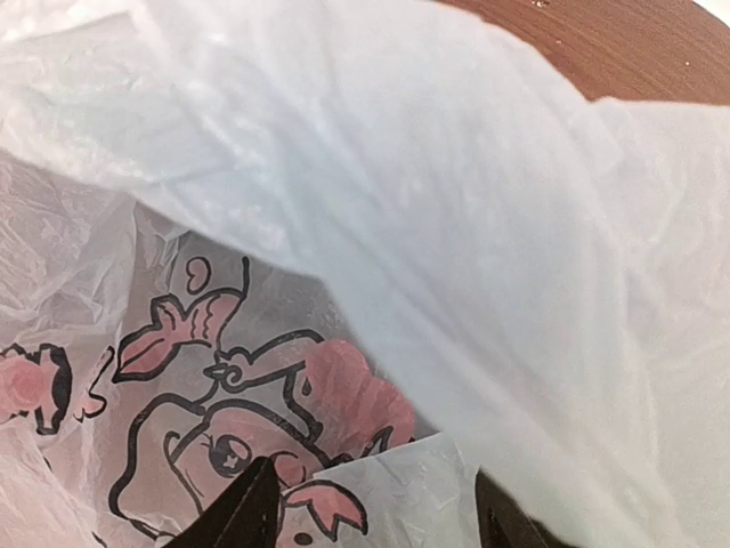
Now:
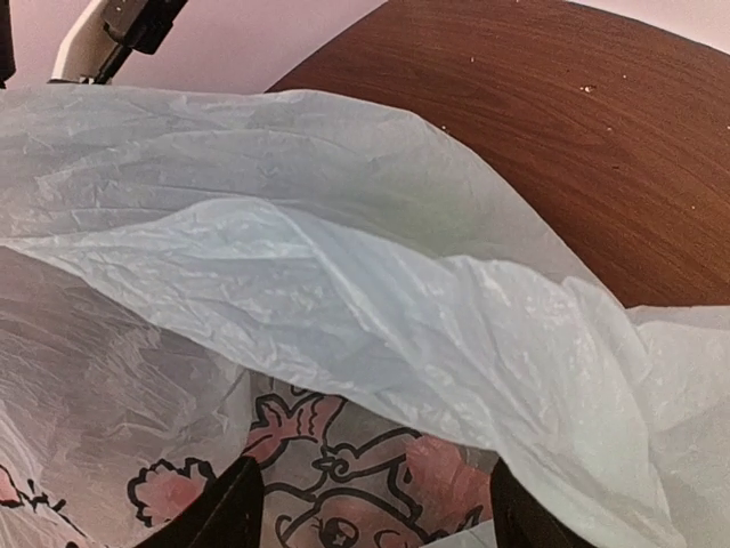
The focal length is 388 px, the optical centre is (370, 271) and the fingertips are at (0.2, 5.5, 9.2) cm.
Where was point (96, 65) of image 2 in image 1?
out of view
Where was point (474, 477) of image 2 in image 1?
[383, 392]
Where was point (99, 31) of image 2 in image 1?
out of view
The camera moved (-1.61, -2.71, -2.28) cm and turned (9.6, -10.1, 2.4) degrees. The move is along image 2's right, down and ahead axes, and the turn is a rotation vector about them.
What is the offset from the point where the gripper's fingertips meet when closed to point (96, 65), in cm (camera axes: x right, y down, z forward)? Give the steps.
Match in image 1: out of view, so can't triangulate
Estimated depth ≈ 16.0 cm
Right of the camera ≈ -15.6 cm
Down from the camera ≈ -11.7 cm
Offset = (right, down, depth) - fingertips = (-15.6, -11.7, 16.0) - (0.2, 5.5, 9.2) = (-15.8, -17.2, 6.8) cm
If I closed now, would that point be between the fingertips? no
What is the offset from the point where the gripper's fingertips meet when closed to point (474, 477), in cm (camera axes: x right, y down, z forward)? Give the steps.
Match in image 1: (383, 392)
Lens distortion: too large to triangulate
Estimated depth ≈ 15.8 cm
Right of the camera ≈ 4.8 cm
Down from the camera ≈ 9.6 cm
Offset = (right, down, depth) - fingertips = (4.8, 9.6, 15.8) - (0.2, 5.5, 9.2) = (4.6, 4.1, 6.6) cm
If I closed now, would that point be between the fingertips? no
